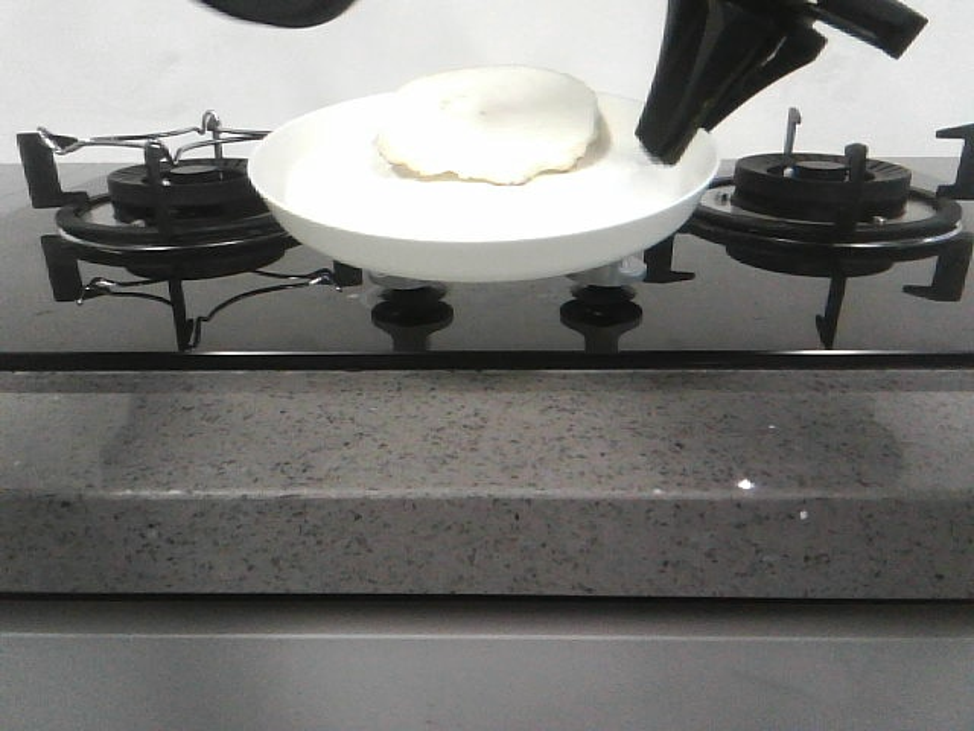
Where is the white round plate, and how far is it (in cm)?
(318, 166), 33.9 cm
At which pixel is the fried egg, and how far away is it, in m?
(472, 125), 0.328 m
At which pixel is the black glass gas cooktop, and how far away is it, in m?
(725, 320), 0.486 m
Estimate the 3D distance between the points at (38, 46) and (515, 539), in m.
0.79
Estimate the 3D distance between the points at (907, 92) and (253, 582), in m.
0.79
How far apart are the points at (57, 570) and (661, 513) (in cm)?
19.6
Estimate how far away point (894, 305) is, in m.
0.83
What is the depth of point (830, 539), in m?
0.23
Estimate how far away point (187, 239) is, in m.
0.45
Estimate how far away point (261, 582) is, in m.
0.24
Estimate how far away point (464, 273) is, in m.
0.24
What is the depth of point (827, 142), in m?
0.77
